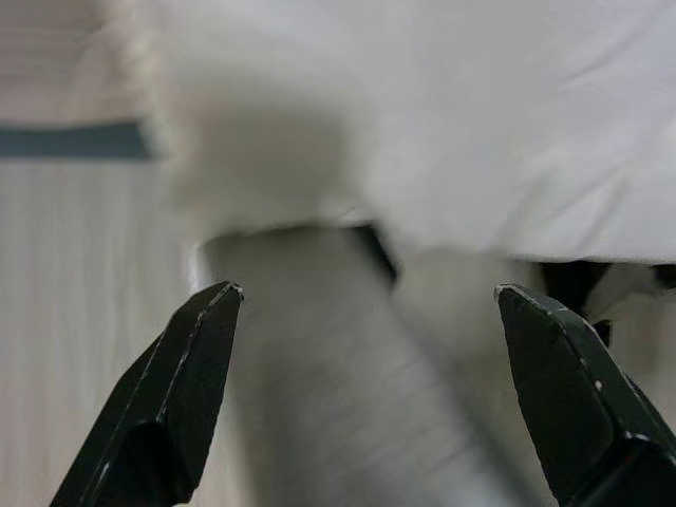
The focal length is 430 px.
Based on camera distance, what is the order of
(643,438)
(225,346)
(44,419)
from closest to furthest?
(643,438), (225,346), (44,419)

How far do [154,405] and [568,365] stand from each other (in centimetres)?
7.3

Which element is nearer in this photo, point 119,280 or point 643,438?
point 643,438

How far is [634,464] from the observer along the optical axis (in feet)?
0.21

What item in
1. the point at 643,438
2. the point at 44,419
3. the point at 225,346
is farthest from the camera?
the point at 44,419

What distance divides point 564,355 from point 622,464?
1.9 cm

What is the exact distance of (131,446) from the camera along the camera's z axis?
2.55 inches

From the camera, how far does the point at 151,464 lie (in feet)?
0.23

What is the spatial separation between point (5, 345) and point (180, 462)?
20.69 inches

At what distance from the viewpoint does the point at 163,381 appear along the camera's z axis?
0.07 meters

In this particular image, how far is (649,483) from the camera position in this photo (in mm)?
65

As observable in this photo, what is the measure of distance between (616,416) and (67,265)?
0.55 m

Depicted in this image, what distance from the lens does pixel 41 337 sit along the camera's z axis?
474 millimetres

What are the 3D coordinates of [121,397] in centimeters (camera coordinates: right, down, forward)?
(-3.5, 2.3, 6.8)

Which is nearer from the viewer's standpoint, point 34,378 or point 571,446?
point 571,446

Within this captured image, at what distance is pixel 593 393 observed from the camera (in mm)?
72

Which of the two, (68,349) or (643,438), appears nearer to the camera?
(643,438)

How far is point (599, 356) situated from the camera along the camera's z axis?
7.7cm

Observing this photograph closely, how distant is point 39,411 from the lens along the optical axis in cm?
46.8

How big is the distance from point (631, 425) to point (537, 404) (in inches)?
0.94

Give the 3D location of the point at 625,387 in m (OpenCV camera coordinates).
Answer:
(0.048, 0.023, 0.071)

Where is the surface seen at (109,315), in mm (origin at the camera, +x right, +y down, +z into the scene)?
(-263, 71, 486)

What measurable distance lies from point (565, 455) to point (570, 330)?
0.075 ft
